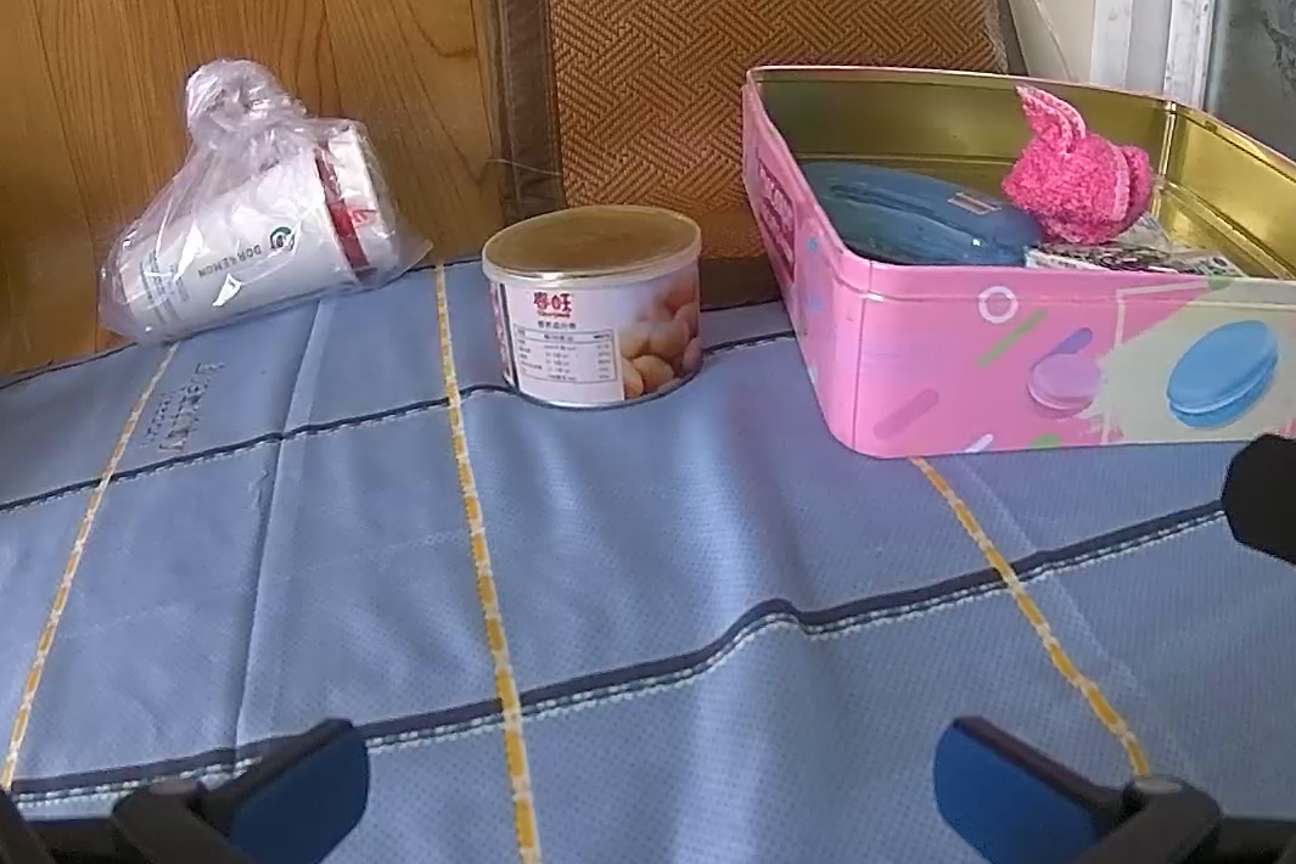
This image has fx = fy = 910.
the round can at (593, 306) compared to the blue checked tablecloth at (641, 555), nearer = blue checked tablecloth
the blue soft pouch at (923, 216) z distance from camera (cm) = 36.8
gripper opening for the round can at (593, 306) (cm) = 7.7
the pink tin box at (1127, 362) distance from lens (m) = 0.273
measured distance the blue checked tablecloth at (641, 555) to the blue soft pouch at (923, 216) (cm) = 21.2
